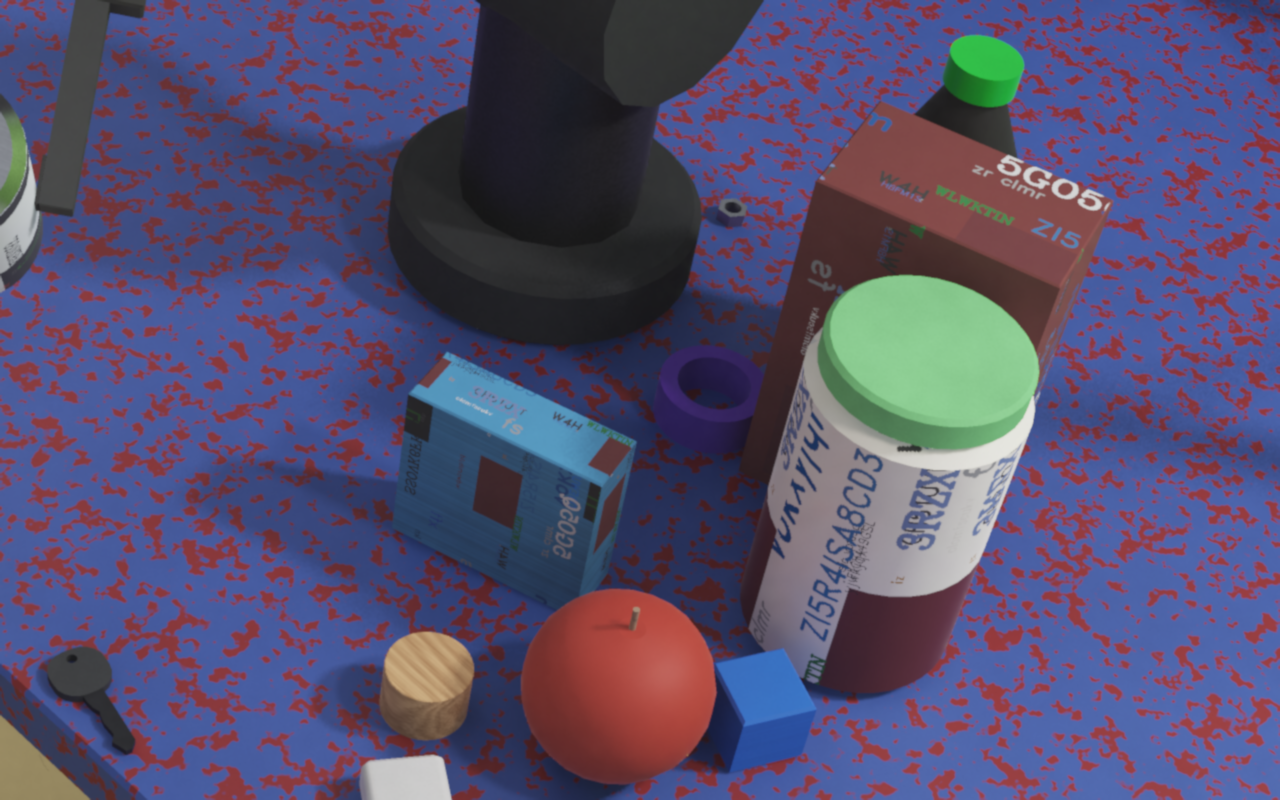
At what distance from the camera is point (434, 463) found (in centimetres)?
88.6

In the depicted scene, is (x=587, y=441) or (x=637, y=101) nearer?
(x=587, y=441)

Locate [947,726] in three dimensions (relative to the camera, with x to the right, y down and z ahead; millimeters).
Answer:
(119, 127, 893)

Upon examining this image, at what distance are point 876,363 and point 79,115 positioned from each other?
285mm

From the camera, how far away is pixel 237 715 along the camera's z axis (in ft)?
2.769

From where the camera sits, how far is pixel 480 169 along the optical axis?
1000 mm

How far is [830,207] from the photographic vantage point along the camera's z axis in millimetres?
870

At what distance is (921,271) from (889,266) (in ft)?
0.043

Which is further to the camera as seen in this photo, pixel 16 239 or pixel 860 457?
pixel 860 457

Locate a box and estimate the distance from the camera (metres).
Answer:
(510, 482), 0.872 metres

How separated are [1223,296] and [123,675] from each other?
562mm

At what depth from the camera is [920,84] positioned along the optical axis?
1.202m

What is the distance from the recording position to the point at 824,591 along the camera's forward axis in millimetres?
858

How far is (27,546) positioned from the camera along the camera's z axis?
0.886 m

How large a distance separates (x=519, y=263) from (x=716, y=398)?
0.104m

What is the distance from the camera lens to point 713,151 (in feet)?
3.717

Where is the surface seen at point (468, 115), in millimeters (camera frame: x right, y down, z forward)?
(-75, -124, 1005)

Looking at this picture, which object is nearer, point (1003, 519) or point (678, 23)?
point (678, 23)
